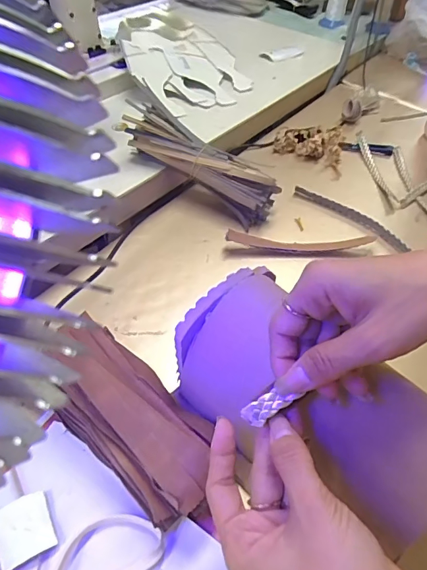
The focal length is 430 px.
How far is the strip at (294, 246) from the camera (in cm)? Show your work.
Endpoints: (225, 235), (371, 243)
Actual size ≈ 18.2 cm
Size in the image = √((371 - 225)² + (243 - 235)²) = 146 px
Depth = focal length × actual size / size in the image = 430 × 18.2 / 146 = 53.6 cm
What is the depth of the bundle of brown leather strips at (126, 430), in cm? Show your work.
Endpoints: (59, 357), (212, 528)
Actual size ≈ 18.1 cm
Size in the image = √((212 - 59)² + (528 - 357)²) = 229 px
Depth = focal length × actual size / size in the image = 430 × 18.1 / 229 = 34.0 cm
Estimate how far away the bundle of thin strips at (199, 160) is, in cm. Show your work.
Endpoints: (127, 101), (272, 206)
Actual size ≈ 23.9 cm
Size in the image = √((272 - 127)² + (206 - 101)²) = 179 px
Depth = focal length × actual size / size in the image = 430 × 23.9 / 179 = 57.4 cm
